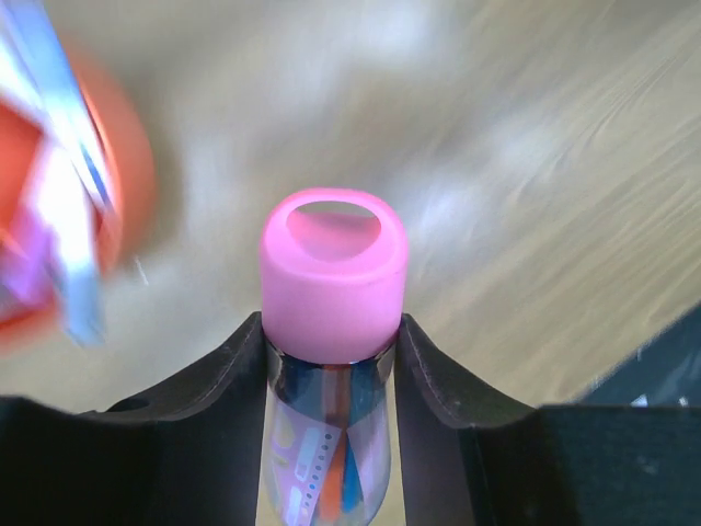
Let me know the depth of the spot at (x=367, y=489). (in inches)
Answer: 5.4 in
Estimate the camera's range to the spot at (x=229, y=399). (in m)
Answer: 0.078 m
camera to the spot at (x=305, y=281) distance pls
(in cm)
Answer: 10.7 cm
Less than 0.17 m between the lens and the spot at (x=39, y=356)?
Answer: no
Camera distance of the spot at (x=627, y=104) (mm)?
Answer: 343 mm
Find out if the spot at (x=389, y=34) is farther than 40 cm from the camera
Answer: no
